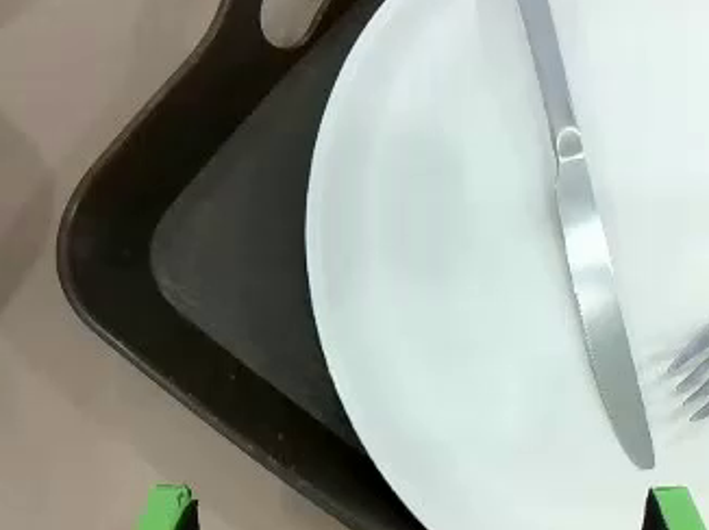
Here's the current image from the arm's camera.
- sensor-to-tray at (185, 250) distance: 10in
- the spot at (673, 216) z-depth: 10in
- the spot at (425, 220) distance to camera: 9in
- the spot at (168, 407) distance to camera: 9in
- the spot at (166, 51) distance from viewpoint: 10in
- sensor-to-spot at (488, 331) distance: 9in
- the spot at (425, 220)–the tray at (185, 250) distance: 3in
